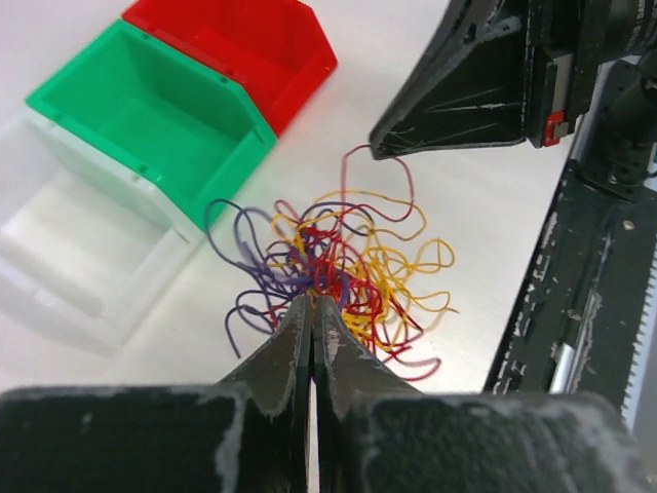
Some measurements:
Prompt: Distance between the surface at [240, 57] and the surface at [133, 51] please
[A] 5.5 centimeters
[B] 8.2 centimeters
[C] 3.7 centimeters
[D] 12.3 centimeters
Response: D

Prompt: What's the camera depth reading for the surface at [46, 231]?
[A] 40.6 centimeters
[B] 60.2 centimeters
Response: A

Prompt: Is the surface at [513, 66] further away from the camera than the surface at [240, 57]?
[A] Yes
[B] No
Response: B

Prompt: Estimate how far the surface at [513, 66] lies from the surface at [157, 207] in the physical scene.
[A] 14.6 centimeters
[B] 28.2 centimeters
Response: B

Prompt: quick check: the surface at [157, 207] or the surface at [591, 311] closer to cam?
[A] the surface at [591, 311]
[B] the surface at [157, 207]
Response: B

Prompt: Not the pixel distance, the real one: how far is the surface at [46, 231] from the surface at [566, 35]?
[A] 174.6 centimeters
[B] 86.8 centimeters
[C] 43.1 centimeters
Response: C

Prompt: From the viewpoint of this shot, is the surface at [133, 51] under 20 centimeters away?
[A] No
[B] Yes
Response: A

